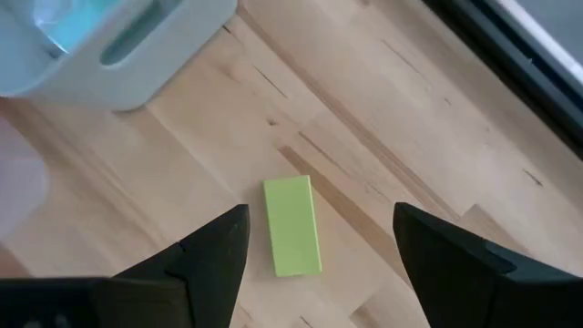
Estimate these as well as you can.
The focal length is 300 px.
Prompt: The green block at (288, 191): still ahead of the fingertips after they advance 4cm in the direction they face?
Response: Yes.

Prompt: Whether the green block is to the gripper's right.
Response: No.

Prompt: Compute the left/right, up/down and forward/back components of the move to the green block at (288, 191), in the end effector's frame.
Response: Left: 1.6cm; down: 2.5cm; forward: 7.1cm.

